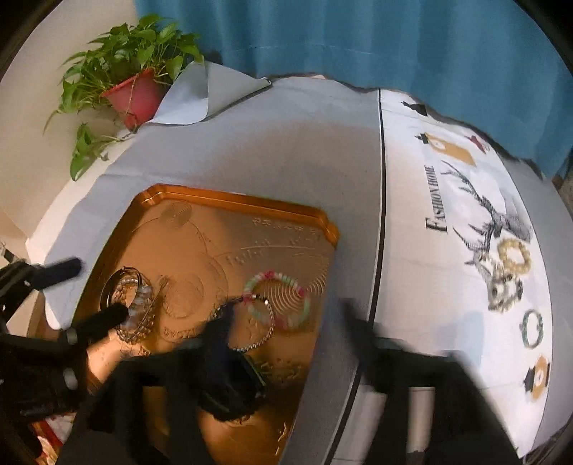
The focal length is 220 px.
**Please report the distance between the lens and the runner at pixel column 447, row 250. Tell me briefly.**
The z-distance from the camera to the runner at pixel column 447, row 250 is 0.191 m.

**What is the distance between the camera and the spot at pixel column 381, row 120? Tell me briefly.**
The spot at pixel column 381, row 120 appears at a camera distance of 0.342 m.

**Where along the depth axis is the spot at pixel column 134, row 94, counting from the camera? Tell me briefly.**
The distance from the camera to the spot at pixel column 134, row 94 is 0.311 m.

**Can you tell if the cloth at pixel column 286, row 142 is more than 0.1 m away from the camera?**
yep

